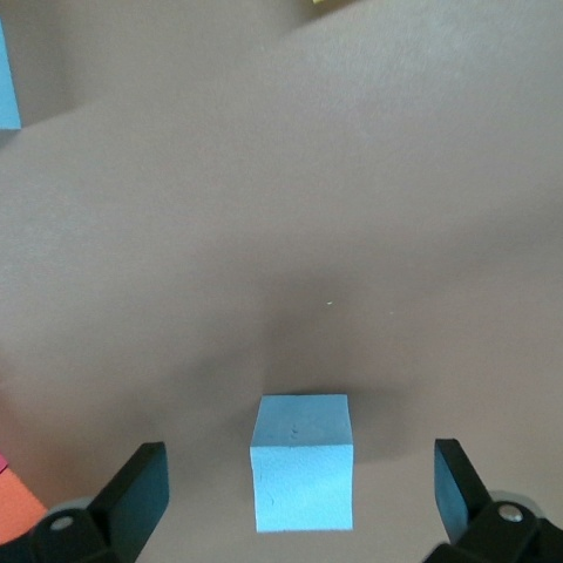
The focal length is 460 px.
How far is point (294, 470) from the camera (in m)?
0.264
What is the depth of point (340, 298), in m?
0.300
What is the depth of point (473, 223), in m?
0.288
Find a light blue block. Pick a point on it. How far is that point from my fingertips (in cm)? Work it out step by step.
Where the fingertips would meet: at (301, 448), depth ~ 16.4 cm
Light blue block: at (302, 475), depth ~ 26.5 cm
Ahead = object depth - fingertip depth = 26.5 - 16.4 = 10.1 cm
Right of the fingertips ~ -0.6 cm
Down from the fingertips ~ 5.3 cm
Distance = sqrt(ahead**2 + right**2 + down**2) = sqrt(10.1**2 + (-0.6)**2 + 5.3**2) = 11.4 cm
